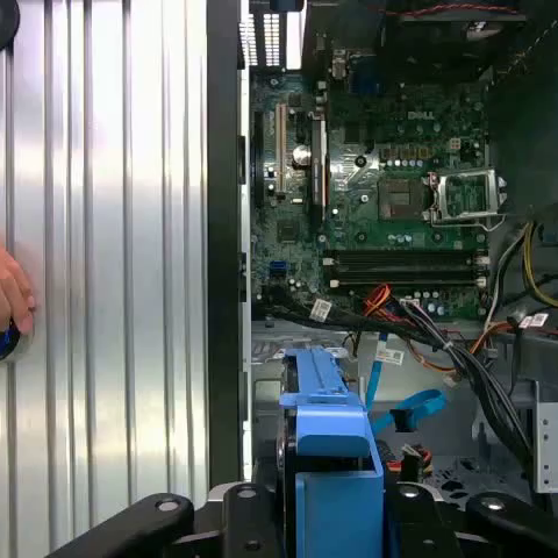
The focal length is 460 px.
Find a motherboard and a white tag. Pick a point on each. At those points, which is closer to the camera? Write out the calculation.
Motherboard: at (348, 159), depth ≈ 45.3 cm
White tag: at (320, 310), depth ≈ 37.5 cm
Depths: 37.5 < 45.3
Closer: white tag
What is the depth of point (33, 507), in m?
0.459
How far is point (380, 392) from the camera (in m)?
0.465
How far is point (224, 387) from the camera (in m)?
0.290
